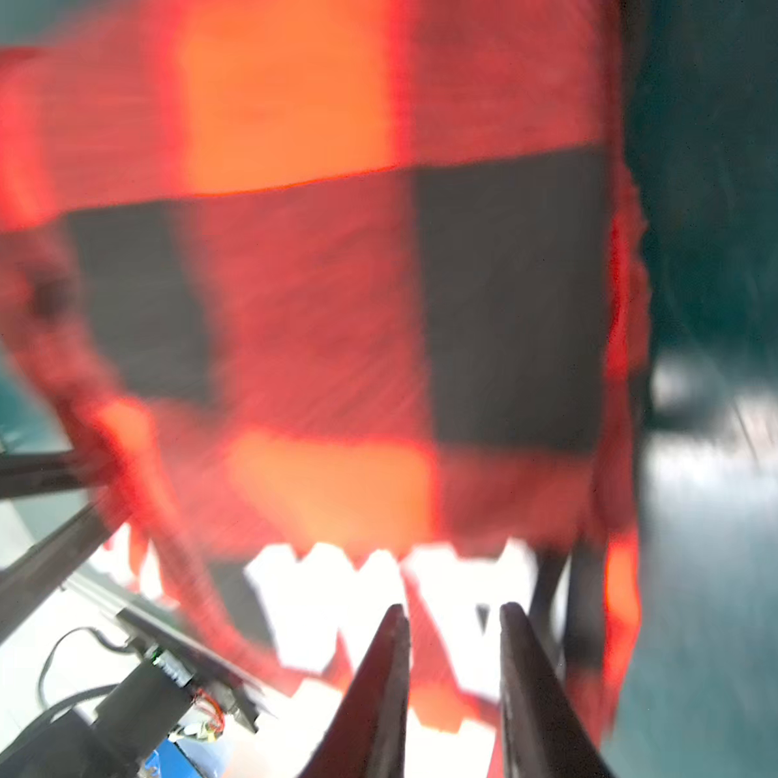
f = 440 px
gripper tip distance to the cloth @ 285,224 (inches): 3.2
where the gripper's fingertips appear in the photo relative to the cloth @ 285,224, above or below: below
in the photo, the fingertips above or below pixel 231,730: above
